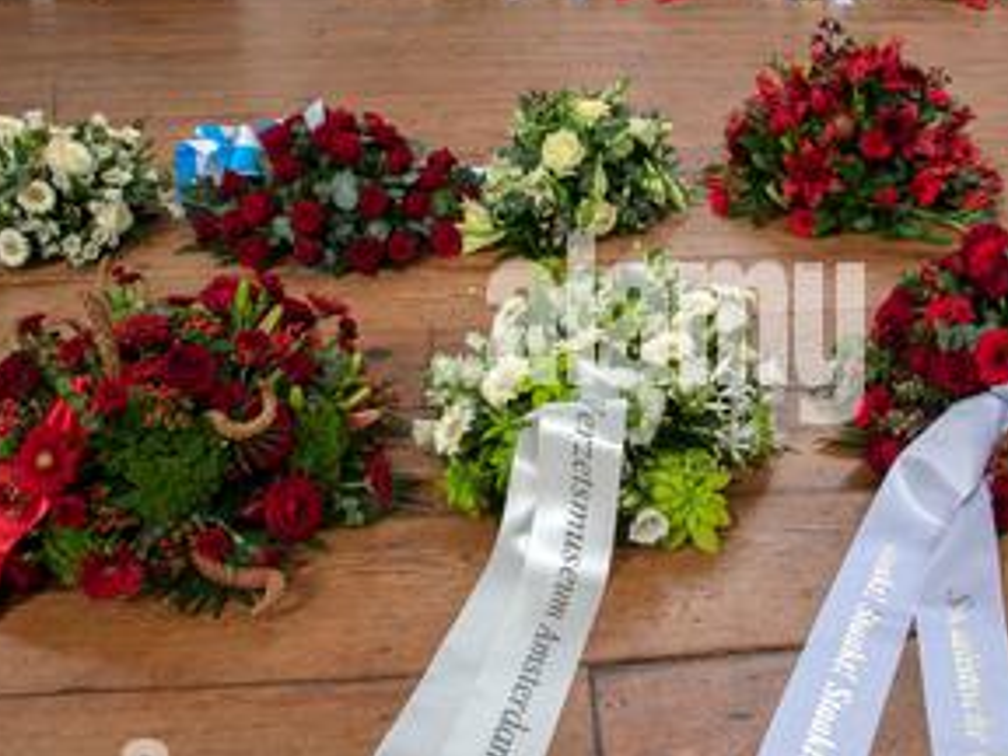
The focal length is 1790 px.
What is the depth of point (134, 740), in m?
2.05
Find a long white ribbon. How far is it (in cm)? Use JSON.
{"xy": [957, 663], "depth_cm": 214.4}
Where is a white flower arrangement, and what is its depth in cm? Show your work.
Position in the image: (628, 362)
Edges: (428, 386), (771, 400)
Size in pixels = sqrt((771 - 428)**2 + (400 - 386)**2) = 343 px
Actual size ~ 46.0 cm
Distance = focal length * actual size / size in pixels = 1790 * 46.0 / 343 = 240.1 cm
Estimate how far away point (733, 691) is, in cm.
213.2
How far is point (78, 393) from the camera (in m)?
2.27
